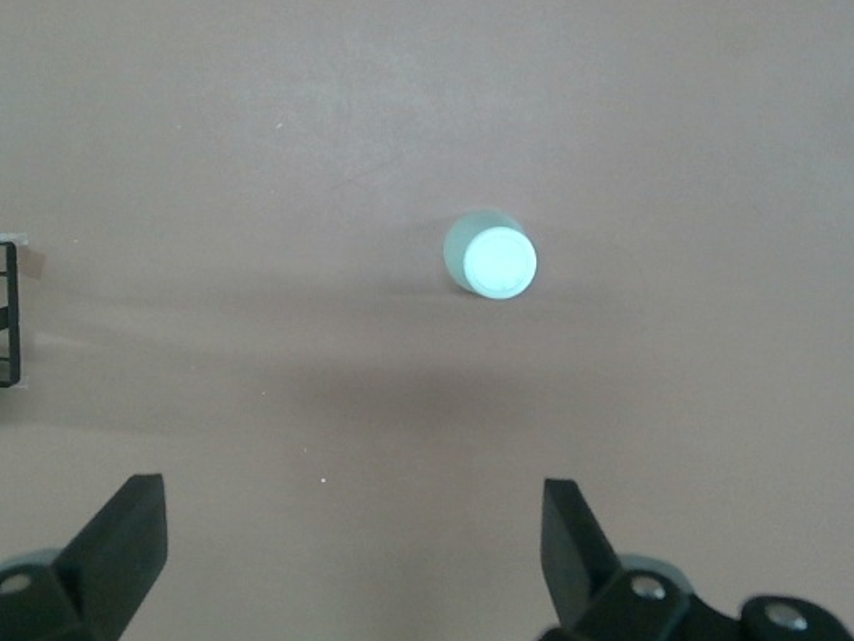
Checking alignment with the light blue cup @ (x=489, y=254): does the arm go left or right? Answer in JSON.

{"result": "right"}

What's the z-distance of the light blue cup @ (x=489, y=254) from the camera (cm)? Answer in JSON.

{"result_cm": 49.0}

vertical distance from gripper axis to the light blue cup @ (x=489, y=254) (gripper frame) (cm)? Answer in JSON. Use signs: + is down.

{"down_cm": -2.7}

